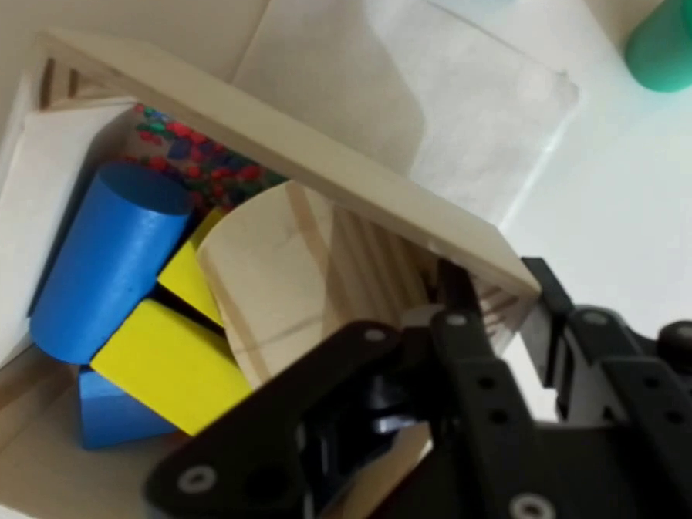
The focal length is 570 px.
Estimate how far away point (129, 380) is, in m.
0.192
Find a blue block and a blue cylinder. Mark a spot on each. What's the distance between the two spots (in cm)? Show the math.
Blue block: at (121, 421), depth ~ 20.7 cm
Blue cylinder: at (134, 211), depth ~ 17.5 cm
Offset in the image plane ~ 7.7 cm
Depth offset = 20.7 - 17.5 = 3.2 cm
Total distance = sqrt(offset in the image plane**2 + depth offset**2) = sqrt(7.7**2 + 3.2**2) = 8.3 cm
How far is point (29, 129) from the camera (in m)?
0.146
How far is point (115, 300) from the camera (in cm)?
18.6
